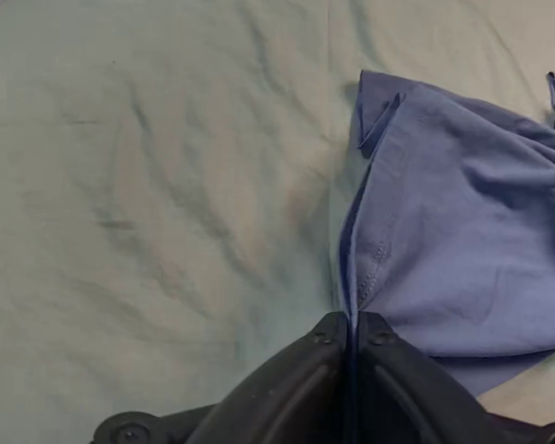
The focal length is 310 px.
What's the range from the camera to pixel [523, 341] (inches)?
5.2 inches

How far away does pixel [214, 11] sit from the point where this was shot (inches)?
11.0 inches

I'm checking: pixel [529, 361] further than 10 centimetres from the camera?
Yes

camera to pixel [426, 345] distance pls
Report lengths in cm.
14.1 centimetres

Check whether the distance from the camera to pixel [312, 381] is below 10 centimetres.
Yes

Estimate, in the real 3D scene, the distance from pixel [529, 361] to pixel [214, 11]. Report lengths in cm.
41.0 centimetres

